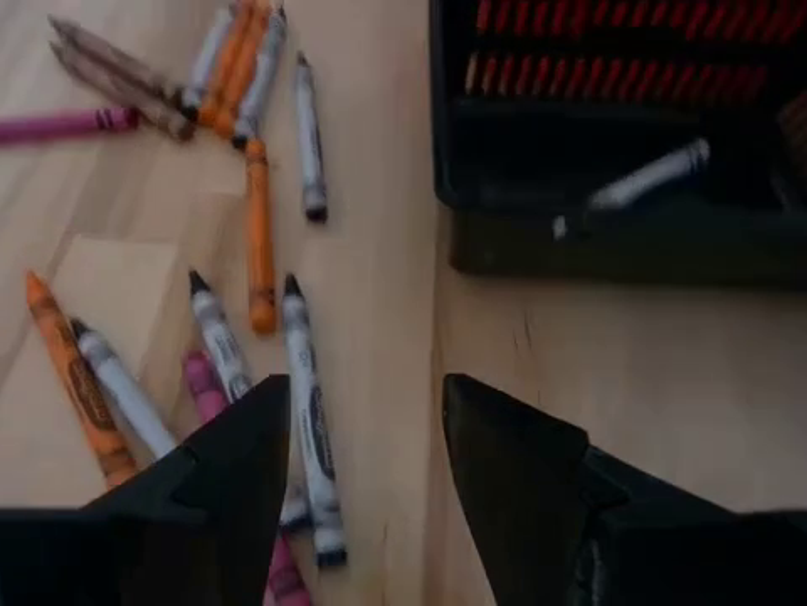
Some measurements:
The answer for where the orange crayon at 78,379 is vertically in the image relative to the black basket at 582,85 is down.
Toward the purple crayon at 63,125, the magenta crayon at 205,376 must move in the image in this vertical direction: up.
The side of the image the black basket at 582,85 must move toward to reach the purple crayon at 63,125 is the left.
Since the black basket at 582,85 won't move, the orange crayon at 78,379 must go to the right in the image to meet it.
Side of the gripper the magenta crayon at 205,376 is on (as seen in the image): left
